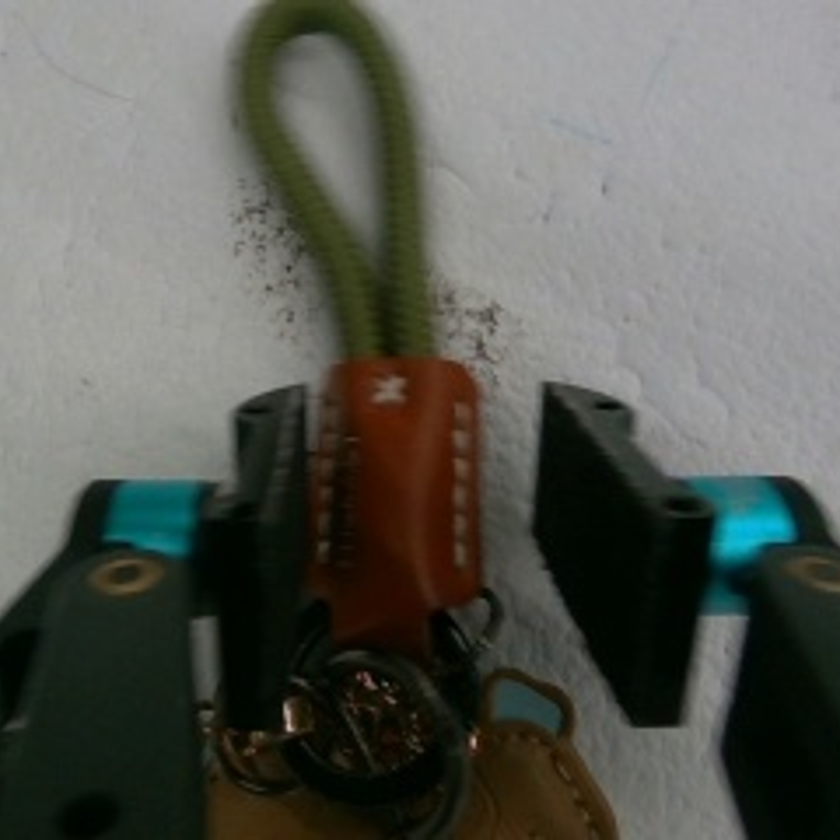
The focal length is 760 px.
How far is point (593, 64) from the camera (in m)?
0.13
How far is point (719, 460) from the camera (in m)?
0.11
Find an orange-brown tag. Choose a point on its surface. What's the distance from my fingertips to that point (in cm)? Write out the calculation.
Where the fingertips would meet: at (405, 463), depth: about 11.2 cm
Orange-brown tag: at (393, 477), depth: about 8.7 cm
Forward = object depth - fingertip depth = 8.7 - 11.2 = -2.5 cm
Right of the fingertips: about -0.3 cm
Down from the fingertips: about 0.0 cm
Total distance = sqrt(forward^2 + right^2 + down^2) = sqrt((-2.5)^2 + (-0.3)^2 + 0.0^2) = 2.5 cm
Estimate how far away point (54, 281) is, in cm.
12.6
